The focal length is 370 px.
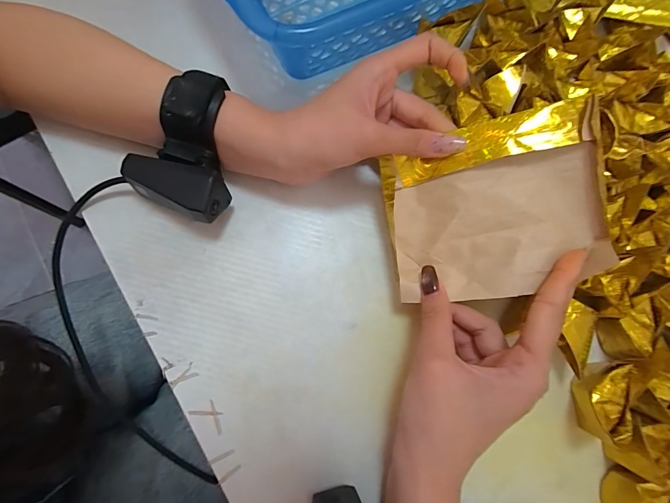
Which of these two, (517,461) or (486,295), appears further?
(517,461)

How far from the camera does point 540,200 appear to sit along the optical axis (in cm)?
22.8

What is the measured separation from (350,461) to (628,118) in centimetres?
34.7

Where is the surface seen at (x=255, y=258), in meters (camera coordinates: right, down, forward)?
(-0.061, 0.006, 0.279)

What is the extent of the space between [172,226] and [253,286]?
77mm

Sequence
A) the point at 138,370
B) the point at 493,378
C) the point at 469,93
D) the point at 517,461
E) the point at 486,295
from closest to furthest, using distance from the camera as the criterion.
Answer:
the point at 493,378, the point at 486,295, the point at 517,461, the point at 469,93, the point at 138,370

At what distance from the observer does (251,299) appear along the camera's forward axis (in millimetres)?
272

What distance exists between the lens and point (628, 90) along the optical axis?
0.288 m

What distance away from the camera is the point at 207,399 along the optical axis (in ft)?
0.831

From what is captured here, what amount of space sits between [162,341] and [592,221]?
29.4 centimetres

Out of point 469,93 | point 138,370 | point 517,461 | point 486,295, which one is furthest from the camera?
point 138,370

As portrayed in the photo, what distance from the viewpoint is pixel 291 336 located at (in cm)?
26.8

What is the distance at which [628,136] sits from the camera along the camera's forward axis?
294 millimetres

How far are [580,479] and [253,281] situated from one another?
27.4 cm

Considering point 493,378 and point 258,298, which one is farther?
point 258,298

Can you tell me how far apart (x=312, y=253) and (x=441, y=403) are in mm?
138

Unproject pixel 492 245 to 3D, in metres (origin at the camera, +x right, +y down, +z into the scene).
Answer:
(0.103, -0.004, 0.239)

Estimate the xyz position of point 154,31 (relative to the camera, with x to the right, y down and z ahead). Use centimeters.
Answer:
(-16.2, -19.7, 32.7)

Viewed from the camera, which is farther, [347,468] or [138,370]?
[138,370]

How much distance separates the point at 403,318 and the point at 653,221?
0.201m

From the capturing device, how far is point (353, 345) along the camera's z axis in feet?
0.879

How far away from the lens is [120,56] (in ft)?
0.805

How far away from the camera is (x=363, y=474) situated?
0.804ft
